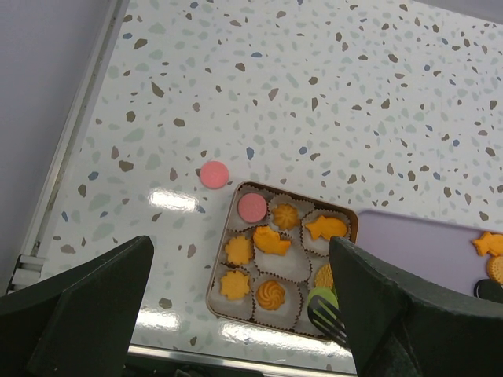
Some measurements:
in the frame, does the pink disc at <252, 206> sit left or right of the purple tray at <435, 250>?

left

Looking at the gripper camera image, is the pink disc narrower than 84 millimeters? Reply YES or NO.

YES

